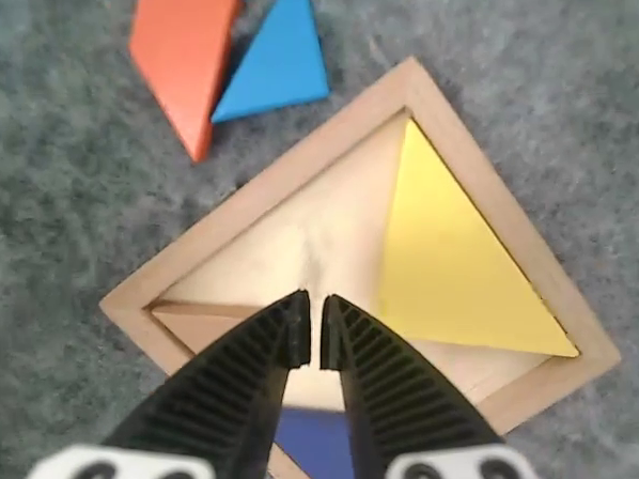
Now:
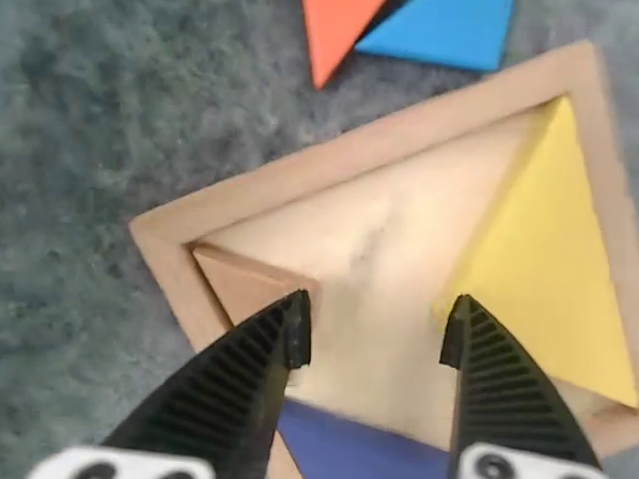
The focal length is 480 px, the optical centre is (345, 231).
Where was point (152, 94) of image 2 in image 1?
[88, 208]
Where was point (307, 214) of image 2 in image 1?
[237, 256]
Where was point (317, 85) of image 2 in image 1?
[194, 159]
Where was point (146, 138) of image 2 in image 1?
[98, 241]
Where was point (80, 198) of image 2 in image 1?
[70, 301]
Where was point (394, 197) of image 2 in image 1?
[301, 218]
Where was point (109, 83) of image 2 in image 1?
[53, 212]
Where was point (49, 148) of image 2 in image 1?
[35, 272]
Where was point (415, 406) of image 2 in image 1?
hidden
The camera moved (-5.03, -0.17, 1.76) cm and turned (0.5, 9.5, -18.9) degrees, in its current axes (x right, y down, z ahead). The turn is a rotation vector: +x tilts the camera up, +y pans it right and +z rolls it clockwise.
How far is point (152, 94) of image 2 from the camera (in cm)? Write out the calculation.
Match in image 1: (88, 208)
Lens distortion: small
Without the rotation = (88, 208) rotated by (-0.5, -9.5, 18.9) degrees = (1, 105)
Disparity in x = 1 - 152 = -151 px
Pixels from centre = 1 - 345 = -344 px
Depth = (focal length * move right - pixels from centre * move ahead) / disparity = (480 * (-5.03) - (-344) * 1.76) / (-151) = (-2414.4 - (-605.44)) / (-151) = -1808.96 / (-151) = 12.0 cm
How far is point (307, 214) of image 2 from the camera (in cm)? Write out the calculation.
Match in image 1: (237, 256)
Lens distortion: small
Without the rotation = (237, 256) rotated by (-0.5, -9.5, 18.9) degrees = (148, 210)
Disparity in x = 148 - 307 = -159 px
Pixels from centre = 148 - 345 = -197 px
Depth = (focal length * move right - pixels from centre * move ahead) / disparity = (480 * (-5.03) - (-197) * 1.76) / (-159) = (-2414.4 - (-346.72)) / (-159) = -2067.68 / (-159) = 13.0 cm
